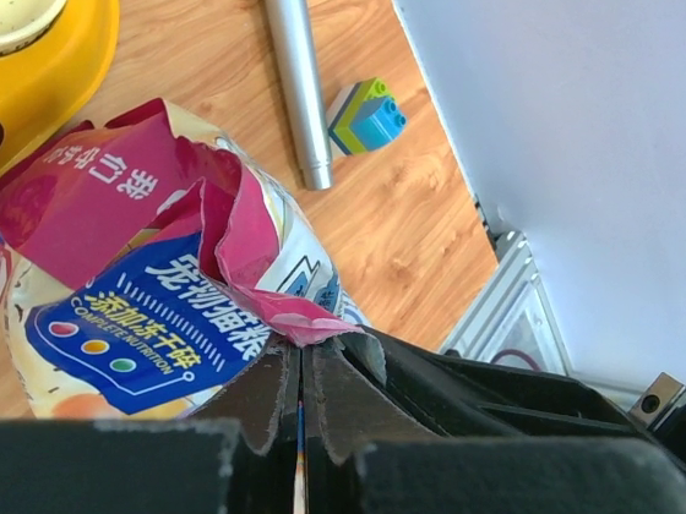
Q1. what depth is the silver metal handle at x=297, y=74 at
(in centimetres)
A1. 44.5

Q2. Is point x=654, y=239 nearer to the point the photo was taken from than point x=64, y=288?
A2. No.

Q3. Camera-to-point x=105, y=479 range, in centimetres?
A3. 3.1

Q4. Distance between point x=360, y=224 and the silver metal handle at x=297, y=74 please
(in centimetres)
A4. 16.4

